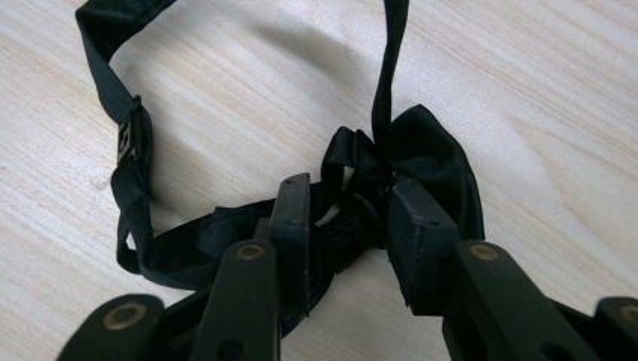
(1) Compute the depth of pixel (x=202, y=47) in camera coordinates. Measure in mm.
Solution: about 118 millimeters
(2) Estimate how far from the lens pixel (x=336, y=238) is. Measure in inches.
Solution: about 3.7 inches
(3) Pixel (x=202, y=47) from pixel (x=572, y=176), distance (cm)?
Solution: about 14.1 centimeters
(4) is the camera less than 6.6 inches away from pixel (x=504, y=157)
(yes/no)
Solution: yes
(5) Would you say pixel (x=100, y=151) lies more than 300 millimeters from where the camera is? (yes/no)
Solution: no
